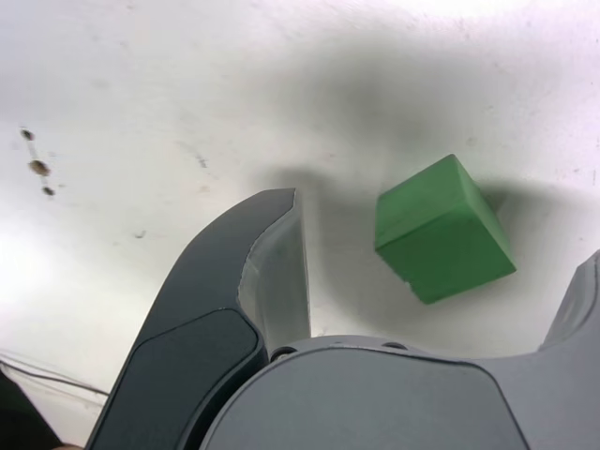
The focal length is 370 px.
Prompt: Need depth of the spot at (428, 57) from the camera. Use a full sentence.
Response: The depth of the spot at (428, 57) is 13.8 cm.

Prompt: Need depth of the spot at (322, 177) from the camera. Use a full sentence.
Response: The depth of the spot at (322, 177) is 17.8 cm.

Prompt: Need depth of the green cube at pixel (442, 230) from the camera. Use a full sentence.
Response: The depth of the green cube at pixel (442, 230) is 13.7 cm.

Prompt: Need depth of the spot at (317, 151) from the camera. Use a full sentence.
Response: The depth of the spot at (317, 151) is 17.1 cm.

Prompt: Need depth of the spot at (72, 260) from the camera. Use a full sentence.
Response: The depth of the spot at (72, 260) is 25.8 cm.

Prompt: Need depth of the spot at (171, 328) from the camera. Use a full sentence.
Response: The depth of the spot at (171, 328) is 7.3 cm.

